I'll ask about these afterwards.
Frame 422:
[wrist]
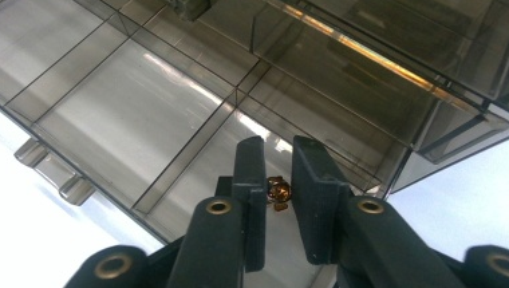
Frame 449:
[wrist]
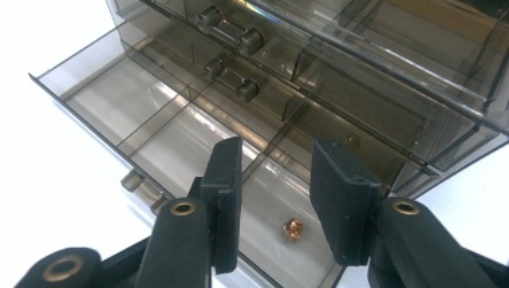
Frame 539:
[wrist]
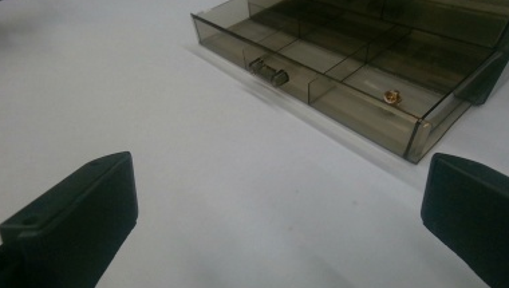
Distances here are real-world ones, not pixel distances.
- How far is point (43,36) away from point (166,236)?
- Approximately 352mm.
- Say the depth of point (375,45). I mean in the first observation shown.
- Maybe 82mm.
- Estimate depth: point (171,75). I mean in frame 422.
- Depth: 148mm.
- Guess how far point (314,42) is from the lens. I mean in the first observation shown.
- I'd say 93mm.
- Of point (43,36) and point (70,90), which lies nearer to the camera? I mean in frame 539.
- Point (70,90), I think.
